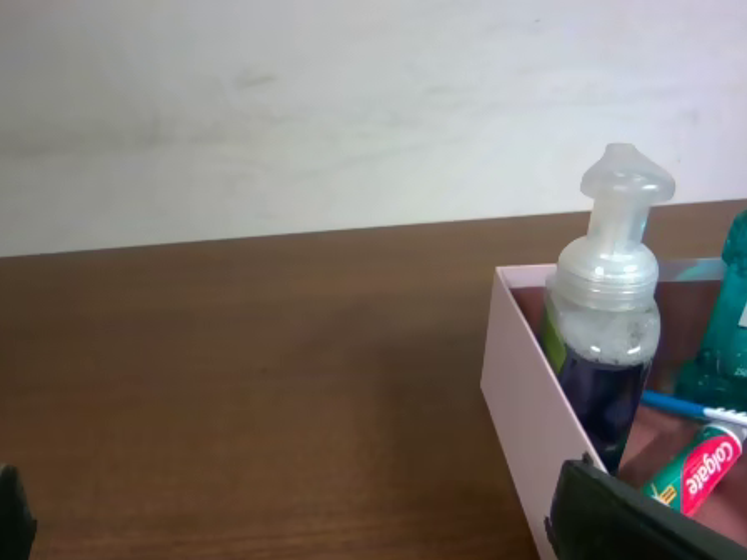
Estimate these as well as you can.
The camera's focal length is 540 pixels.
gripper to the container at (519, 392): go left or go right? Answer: Right.
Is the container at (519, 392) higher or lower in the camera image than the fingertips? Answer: Higher.
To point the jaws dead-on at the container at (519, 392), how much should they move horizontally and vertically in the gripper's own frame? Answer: Right: 0.122 m, then down: 0.101 m.
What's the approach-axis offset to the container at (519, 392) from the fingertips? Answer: About 0.170 m.
